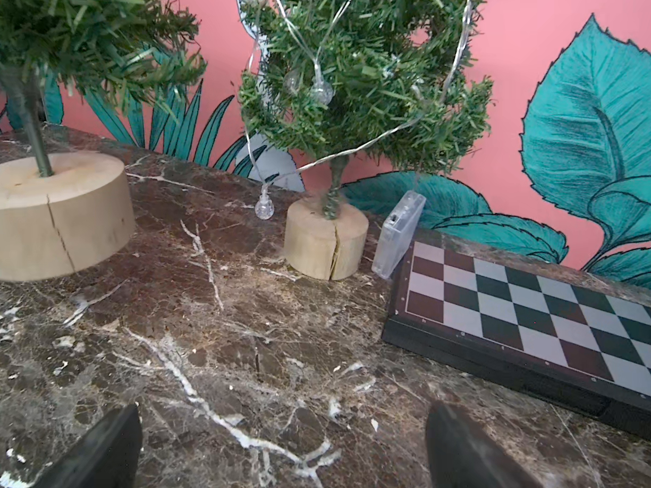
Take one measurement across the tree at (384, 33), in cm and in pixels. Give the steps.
Physical size: about 16.8 cm
Endpoints: (258, 33), (460, 34)
Size in the image = sqrt((460 - 258)^2 + (34 - 33)^2) = 202 px
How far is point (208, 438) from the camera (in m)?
0.243
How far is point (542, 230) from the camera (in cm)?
49.2
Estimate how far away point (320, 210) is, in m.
0.416
